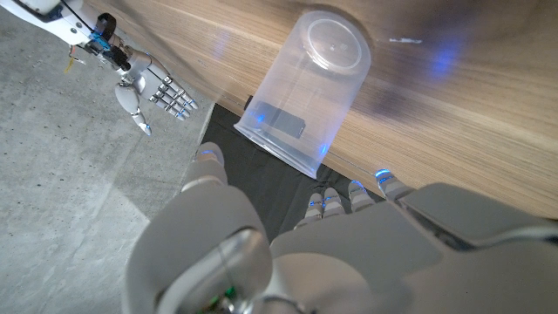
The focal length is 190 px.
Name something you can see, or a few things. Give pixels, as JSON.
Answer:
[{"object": "cup", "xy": [305, 87]}]

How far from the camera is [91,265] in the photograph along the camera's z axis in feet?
3.134

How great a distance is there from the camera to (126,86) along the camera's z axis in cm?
43.4

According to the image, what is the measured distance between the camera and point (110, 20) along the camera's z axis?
36.7 cm

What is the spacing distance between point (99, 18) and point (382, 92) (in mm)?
505

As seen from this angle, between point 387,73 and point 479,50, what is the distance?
5.6 cm

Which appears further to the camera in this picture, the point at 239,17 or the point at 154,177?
the point at 154,177

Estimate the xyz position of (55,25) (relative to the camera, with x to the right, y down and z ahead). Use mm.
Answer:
(-382, -220, 329)

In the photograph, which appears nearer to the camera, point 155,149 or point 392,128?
point 392,128

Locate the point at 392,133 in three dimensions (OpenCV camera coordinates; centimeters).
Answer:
(13.6, -3.6, 23.4)

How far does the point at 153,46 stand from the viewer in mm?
607

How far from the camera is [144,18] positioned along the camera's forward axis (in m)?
0.393

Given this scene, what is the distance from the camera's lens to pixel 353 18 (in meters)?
0.126

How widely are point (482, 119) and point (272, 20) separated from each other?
18.0cm

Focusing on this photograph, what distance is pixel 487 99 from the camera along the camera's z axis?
0.123m

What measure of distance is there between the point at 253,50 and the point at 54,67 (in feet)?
2.450

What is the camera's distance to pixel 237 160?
3.422 feet

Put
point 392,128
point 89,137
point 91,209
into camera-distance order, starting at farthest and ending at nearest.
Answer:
1. point 91,209
2. point 89,137
3. point 392,128
